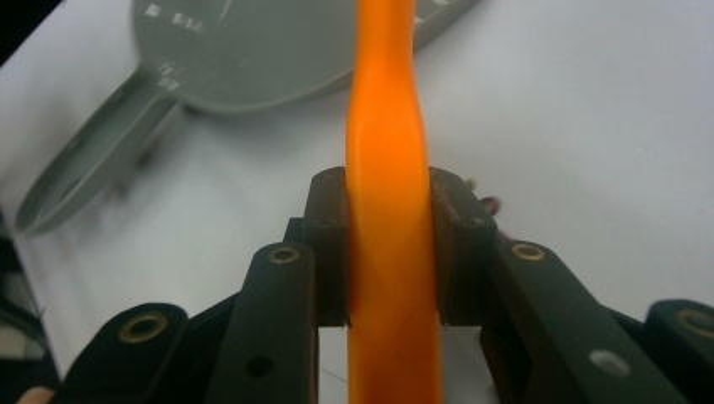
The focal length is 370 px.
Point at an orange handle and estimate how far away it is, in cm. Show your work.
Pixel: (394, 356)
Edges: (351, 202), (428, 201)
Size in pixels = sqrt((428 - 351)**2 + (202 - 201)**2) = 77 px
Real size ~ 1.7 cm
Depth = focal length * real size / size in pixels = 370 * 1.7 / 77 = 8.2 cm
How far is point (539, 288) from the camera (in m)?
0.062
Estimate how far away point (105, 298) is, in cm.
20.1
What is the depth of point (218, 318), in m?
0.068
